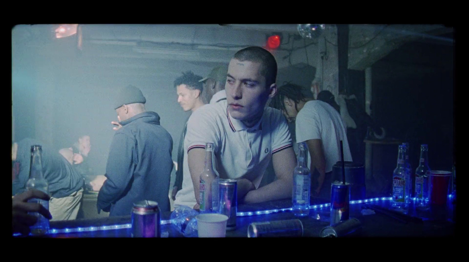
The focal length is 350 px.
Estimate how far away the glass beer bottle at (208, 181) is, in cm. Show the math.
Edge pixels: (209, 142), (208, 212)
Actual size ≈ 37.6 cm
Size in the image = √((209 − 208)² + (212 − 142)²) = 70 px
Distance = focal length × actual size / size in the image = 350 × 37.6 / 70 = 188.0 cm
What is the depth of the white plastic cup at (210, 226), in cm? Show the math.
Edge pixels: (196, 218), (228, 218)
Actual size ≈ 14.2 cm
Size in the image = 228 − 196 = 32 px
Distance = focal length × actual size / size in the image = 350 × 14.2 / 32 = 155.3 cm
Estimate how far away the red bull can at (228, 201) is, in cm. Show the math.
Edge pixels: (228, 179), (228, 230)
Actual size ≈ 25.1 cm
Size in the image = 230 − 179 = 51 px
Distance = focal length × actual size / size in the image = 350 × 25.1 / 51 = 172.3 cm
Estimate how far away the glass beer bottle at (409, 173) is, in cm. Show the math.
Edge pixels: (405, 142), (410, 198)
Actual size ≈ 36.3 cm
Size in the image = √((410 − 405)² + (198 − 142)²) = 56 px
Distance = focal length × actual size / size in the image = 350 × 36.3 / 56 = 226.9 cm
